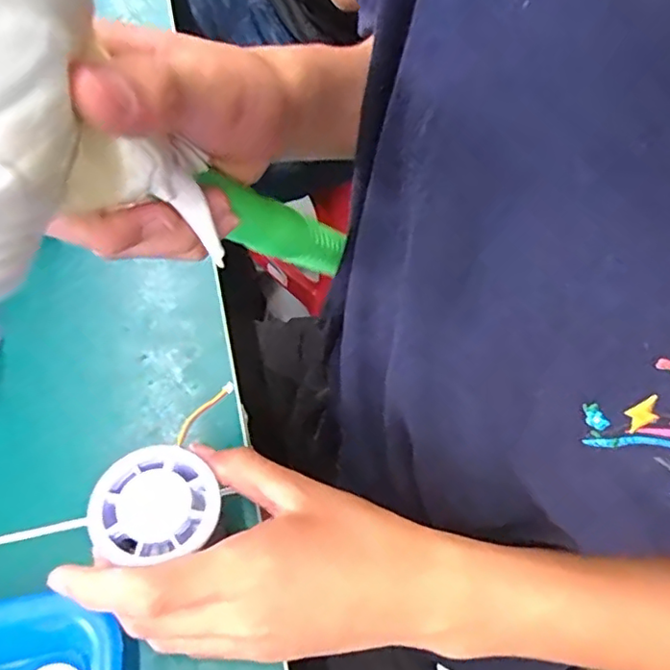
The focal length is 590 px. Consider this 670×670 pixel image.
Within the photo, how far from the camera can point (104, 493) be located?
0.885 ft

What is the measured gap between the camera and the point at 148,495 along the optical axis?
0.270m

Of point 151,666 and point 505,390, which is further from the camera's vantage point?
point 151,666

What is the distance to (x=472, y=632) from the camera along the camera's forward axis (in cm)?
27.0

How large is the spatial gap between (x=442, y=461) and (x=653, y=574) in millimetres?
111

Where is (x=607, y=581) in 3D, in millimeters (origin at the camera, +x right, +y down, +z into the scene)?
(130, 118, 280)

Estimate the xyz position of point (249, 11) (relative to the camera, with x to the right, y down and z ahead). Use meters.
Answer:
(-0.129, -0.488, 0.900)

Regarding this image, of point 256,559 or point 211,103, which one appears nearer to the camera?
point 211,103

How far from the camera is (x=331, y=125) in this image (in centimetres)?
30.4

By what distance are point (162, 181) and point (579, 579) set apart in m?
0.256

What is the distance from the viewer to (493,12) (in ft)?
0.726

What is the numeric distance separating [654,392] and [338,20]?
0.824m

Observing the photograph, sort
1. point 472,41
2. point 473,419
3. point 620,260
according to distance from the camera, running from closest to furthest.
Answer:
point 620,260
point 472,41
point 473,419

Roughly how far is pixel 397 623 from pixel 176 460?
0.125 meters

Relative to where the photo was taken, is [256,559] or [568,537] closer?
[256,559]

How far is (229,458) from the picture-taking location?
28.8cm

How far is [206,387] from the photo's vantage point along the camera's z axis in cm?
36.4

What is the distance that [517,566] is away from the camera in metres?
0.281

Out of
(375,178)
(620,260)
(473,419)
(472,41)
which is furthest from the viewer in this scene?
(375,178)

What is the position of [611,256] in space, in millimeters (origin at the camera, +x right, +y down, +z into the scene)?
(91, -26, 194)

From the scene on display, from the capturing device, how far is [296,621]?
24.7cm

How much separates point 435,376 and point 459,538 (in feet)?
0.266

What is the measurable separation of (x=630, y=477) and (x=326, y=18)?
82.0 cm
